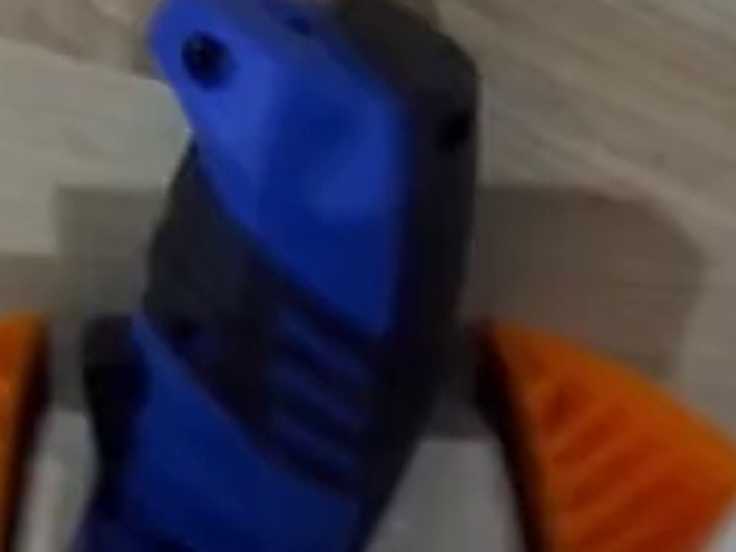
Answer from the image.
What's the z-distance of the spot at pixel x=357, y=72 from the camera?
16.7 cm
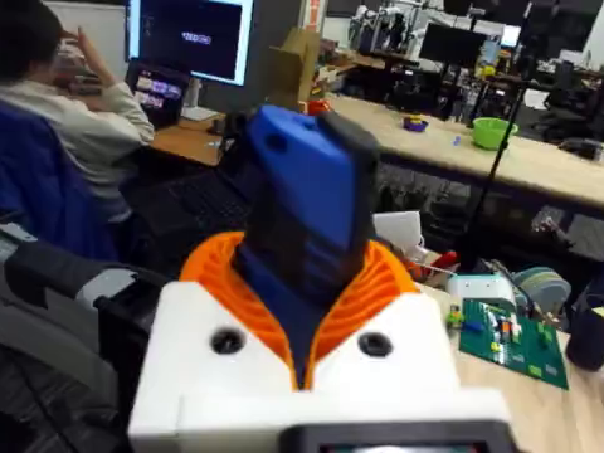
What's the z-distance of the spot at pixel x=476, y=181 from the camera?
212.6 cm
